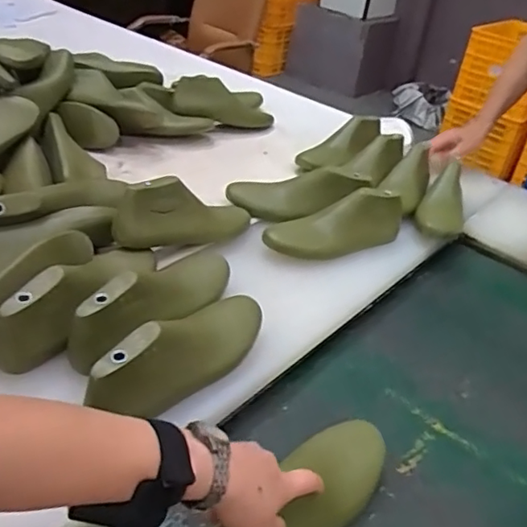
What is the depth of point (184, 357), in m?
0.577
